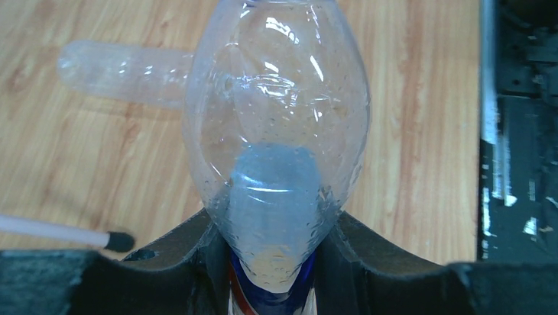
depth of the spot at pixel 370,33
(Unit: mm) 366 mm
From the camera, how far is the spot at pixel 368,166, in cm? 32.0 cm
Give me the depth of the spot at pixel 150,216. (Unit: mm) 338 mm
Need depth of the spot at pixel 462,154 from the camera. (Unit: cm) 31.0 cm
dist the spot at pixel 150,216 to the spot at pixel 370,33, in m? 0.308 m
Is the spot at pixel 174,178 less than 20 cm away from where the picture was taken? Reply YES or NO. NO
